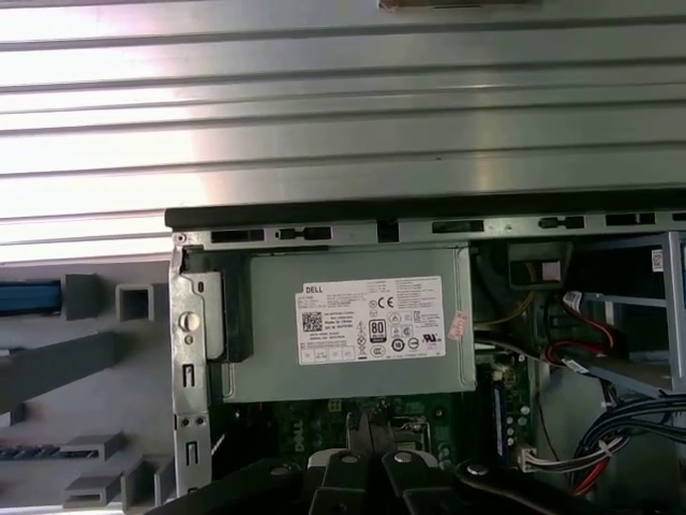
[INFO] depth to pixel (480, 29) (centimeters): 39
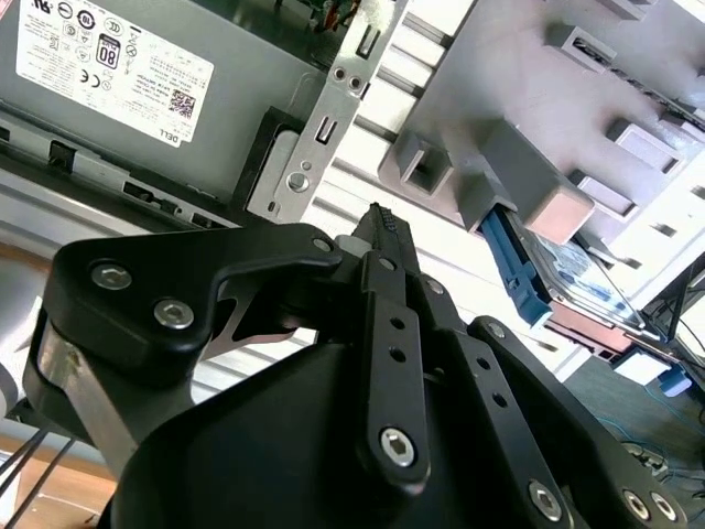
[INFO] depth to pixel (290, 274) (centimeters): 10
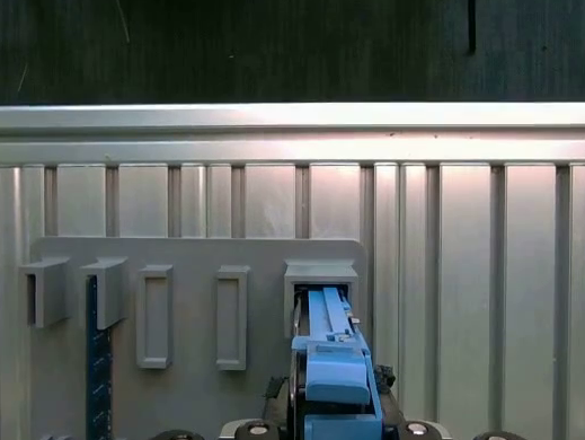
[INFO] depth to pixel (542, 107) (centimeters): 26
